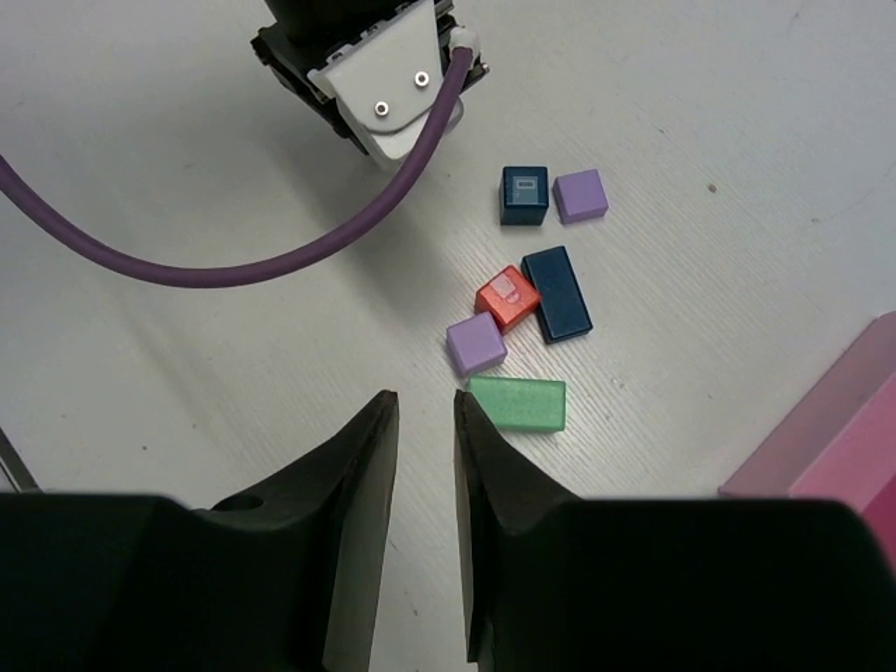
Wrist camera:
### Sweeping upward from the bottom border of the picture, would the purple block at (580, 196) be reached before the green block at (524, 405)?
No.

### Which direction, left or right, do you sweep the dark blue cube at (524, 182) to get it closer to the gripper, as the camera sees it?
Left.

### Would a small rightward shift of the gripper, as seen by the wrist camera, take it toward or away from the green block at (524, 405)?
Toward.

